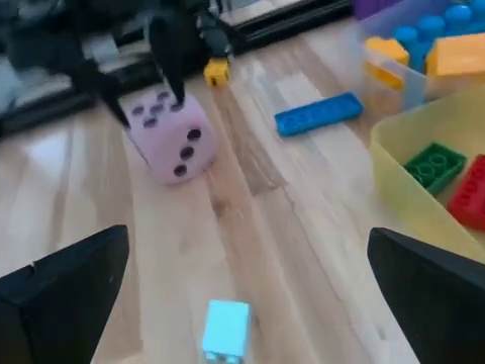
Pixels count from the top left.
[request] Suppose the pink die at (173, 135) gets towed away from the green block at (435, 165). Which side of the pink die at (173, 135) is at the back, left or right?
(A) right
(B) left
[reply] (A) right
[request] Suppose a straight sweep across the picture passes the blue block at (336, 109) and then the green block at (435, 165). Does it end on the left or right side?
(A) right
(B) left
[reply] (A) right
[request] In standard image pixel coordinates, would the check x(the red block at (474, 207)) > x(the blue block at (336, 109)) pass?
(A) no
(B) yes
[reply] (B) yes
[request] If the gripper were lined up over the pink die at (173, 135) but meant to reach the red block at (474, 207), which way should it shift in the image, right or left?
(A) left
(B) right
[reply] (B) right
